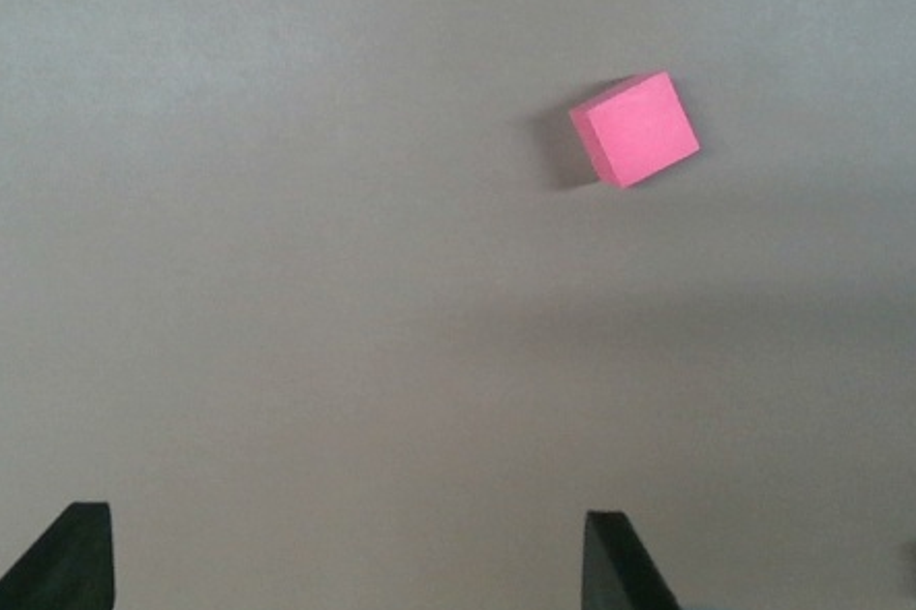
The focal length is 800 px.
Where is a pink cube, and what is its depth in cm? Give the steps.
Pixel: (633, 129)
Edge pixels: (587, 152), (681, 105)
Size in the image = sqrt((681 - 587)^2 + (152 - 105)^2) = 105 px
True size: about 7.0 cm
Distance from the camera = focal length * true size / size in the image = 800 * 7.0 / 105 = 53.3 cm
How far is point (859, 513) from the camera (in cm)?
64.8
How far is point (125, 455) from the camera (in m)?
0.645
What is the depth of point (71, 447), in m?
0.645
